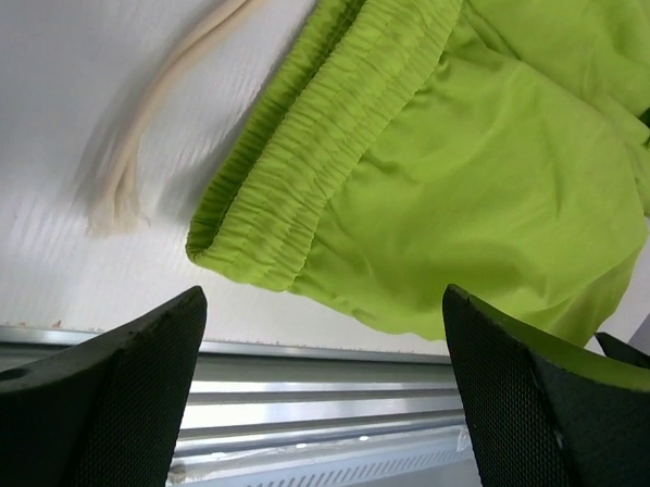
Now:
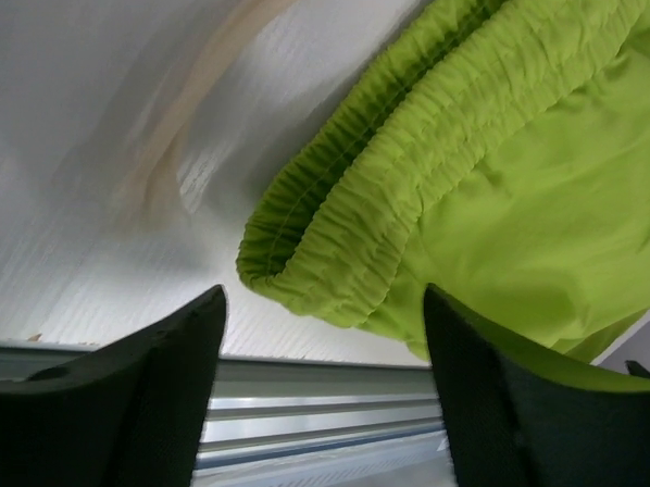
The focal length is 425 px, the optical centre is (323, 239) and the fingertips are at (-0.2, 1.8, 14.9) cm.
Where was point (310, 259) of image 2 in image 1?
[230, 234]
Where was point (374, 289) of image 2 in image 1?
[293, 257]
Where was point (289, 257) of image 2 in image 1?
[216, 235]
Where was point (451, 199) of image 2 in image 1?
[350, 187]
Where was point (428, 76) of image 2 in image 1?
[297, 100]
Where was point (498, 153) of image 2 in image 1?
[379, 147]
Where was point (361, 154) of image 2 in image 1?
[258, 160]
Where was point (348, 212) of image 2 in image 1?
[256, 201]
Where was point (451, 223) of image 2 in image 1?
[359, 206]
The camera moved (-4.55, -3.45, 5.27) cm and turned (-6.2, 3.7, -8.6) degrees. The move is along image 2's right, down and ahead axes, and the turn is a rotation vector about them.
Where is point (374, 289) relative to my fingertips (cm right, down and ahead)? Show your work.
Match in image 1: (293, 257)
Lens distortion: small
With the camera's turn undone = (293, 257) rotated by (6.2, -3.7, 8.6) degrees = (266, 204)
Parallax in x = 266 − 374 = -108 px
Pixels from centre = 266 − 323 = -57 px
Depth = (focal length × move right − pixels from centre × move ahead) ÷ parallax = (425 × (-4.55) − (-57) × 5.27) ÷ (-108) = (-1933.75 − (-300.39)) ÷ (-108) = -1633.36 ÷ (-108) = 15.1 cm
Right of the camera = (x − centre x) × depth ÷ focal length = (374 − 323) × 15.1 ÷ 425 = 1.8 cm
Down from the camera = (y − centre y) × depth ÷ focal length = (289 − 239) × 15.1 ÷ 425 = 1.8 cm
From the fingertips = (right, down, depth) − fingertips = (1.8, 1.8, 15.1) − (-0.2, 1.8, 14.9) = (2.0, 0.0, 0.2) cm
Between the fingers? maybe
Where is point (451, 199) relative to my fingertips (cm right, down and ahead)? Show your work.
Match in image 1: (350, 187)
Lens distortion: small
With the camera's turn undone = (350, 187) rotated by (6.2, -3.7, 8.6) degrees = (334, 143)
Parallax in x = 334 − 451 = -117 px
Pixels from centre = 334 − 323 = 11 px
Depth = (focal length × move right − pixels from centre × move ahead) ÷ parallax = (425 × (-4.55) − 11 × 5.27) ÷ (-117) = (-1933.75 − 57.97) ÷ (-117) = -1991.72 ÷ (-117) = 17.0 cm
Right of the camera = (x − centre x) × depth ÷ focal length = (451 − 323) × 17.0 ÷ 425 = 5.1 cm
Down from the camera = (y − centre y) × depth ÷ focal length = (199 − 239) × 17.0 ÷ 425 = -1.6 cm
From the fingertips = (right, down, depth) − fingertips = (5.1, -1.6, 17.0) − (-0.2, 1.8, 14.9) = (5.3, -3.4, 2.1) cm
Between the fingers? no
